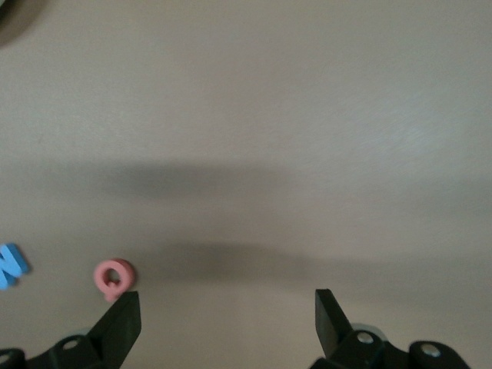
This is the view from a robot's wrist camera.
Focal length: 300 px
Is the blue letter seen at 14,267 still farther away than 40mm along the line the tool tip is pointing?
1. Yes
2. No
1
Relative to where the hand is now, is the blue letter seen at 14,267 left or right?
1. right
2. left
2
